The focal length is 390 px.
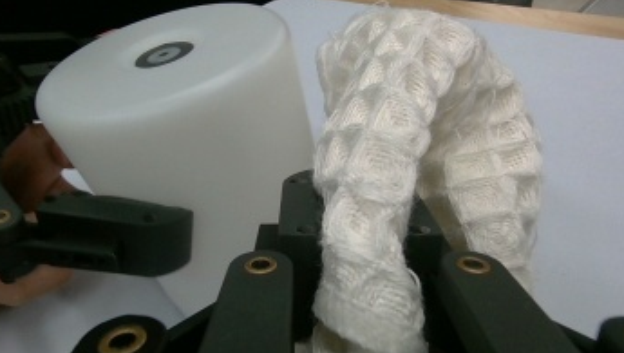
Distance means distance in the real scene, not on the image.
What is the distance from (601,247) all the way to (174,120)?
0.19 m

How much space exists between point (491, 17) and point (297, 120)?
0.37 m

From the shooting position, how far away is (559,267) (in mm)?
176

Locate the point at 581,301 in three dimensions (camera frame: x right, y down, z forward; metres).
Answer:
(0.113, 0.052, 0.163)

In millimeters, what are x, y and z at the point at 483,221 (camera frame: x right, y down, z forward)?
(43, 11, 99)

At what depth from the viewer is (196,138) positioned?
0.12 metres

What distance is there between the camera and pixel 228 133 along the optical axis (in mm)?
119

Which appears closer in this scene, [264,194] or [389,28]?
[389,28]

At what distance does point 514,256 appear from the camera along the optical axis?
9.7cm

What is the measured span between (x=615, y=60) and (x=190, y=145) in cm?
32.4

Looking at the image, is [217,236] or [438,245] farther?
[217,236]

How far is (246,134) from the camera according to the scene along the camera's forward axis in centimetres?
12.3

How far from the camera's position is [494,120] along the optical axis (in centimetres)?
10.8

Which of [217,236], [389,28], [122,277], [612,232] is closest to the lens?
[389,28]

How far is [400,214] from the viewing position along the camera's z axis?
7.4cm

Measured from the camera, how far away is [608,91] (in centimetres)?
26.4

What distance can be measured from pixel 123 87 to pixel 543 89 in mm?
276

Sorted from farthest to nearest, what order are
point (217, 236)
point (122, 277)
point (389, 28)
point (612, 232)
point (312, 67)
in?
point (312, 67) > point (122, 277) > point (612, 232) > point (217, 236) > point (389, 28)

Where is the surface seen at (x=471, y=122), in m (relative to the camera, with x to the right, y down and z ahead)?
(0.043, -0.015, 0.107)

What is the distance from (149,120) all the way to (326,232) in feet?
0.21

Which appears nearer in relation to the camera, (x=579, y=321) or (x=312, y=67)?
(x=579, y=321)

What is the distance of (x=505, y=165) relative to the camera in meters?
0.10

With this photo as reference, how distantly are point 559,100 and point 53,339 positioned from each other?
33.5cm
